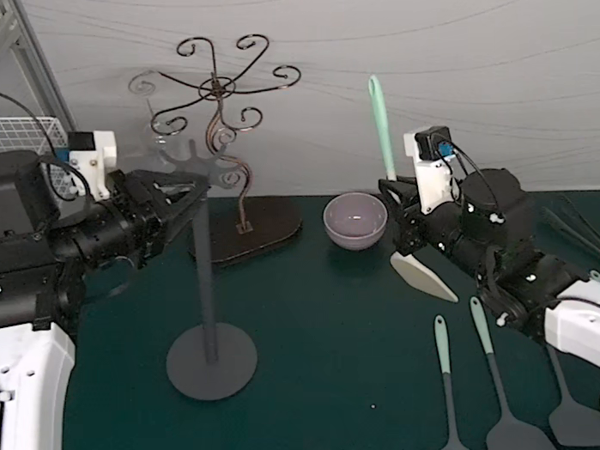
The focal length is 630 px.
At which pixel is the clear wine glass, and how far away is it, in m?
(143, 83), 0.937 m
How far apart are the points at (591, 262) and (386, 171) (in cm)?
56.7
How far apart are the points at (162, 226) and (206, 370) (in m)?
0.429
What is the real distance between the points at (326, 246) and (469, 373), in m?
0.354
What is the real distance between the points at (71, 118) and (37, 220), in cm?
65.0
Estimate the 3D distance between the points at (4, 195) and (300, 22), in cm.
59.0
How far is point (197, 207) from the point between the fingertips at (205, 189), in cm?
2.2
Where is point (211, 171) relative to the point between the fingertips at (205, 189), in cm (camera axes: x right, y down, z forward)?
0.4, -2.1, 0.9
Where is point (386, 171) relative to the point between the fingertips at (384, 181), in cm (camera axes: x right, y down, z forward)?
0.3, -1.0, -2.2
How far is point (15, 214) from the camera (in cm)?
51.8
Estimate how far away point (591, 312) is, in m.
0.578
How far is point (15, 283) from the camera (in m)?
0.503
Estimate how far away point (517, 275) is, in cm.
63.9
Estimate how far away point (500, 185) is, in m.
0.617
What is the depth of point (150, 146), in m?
1.011
